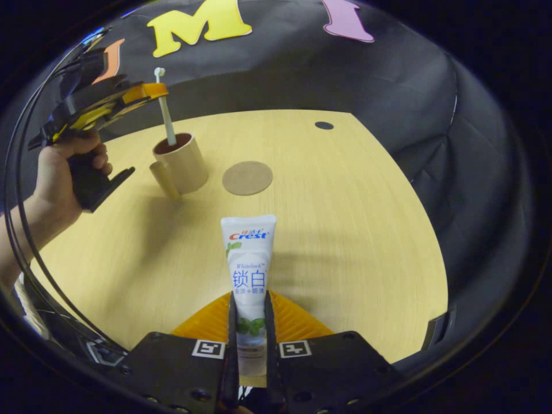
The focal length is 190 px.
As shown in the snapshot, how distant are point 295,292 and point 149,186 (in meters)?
0.36

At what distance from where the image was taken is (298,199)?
11.87 inches

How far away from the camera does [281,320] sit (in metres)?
0.09

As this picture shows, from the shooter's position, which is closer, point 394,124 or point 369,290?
point 369,290

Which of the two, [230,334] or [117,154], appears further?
[117,154]

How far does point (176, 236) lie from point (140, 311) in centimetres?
15.1

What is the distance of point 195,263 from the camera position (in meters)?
0.23

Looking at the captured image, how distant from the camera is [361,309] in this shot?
187 mm

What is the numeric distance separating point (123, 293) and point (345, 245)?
351 millimetres

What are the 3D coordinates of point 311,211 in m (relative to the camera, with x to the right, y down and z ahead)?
(0.056, 0.008, 0.285)

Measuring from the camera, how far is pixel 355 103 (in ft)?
1.67

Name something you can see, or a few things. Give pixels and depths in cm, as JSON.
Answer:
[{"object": "toothbrush", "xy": [166, 118], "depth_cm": 21.8}, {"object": "tabletop", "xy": [345, 230], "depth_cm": 26.4}, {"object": "coaster", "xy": [247, 177], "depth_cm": 33.4}, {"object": "toothpaste", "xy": [248, 258], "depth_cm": 13.3}, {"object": "cup", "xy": [179, 163], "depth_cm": 26.2}]

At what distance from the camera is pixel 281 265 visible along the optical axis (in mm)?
229

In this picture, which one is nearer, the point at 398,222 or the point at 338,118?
the point at 398,222

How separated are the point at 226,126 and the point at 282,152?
0.746ft

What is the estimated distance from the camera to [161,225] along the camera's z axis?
0.26 metres

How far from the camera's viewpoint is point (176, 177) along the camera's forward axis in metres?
0.28

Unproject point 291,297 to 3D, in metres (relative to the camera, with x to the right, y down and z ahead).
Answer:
(0.022, 0.125, 0.202)
